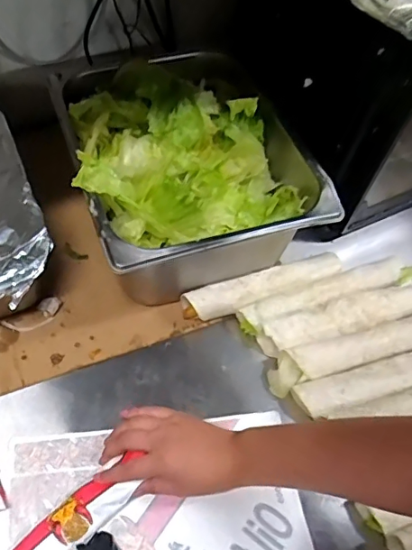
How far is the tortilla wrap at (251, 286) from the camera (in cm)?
64.6
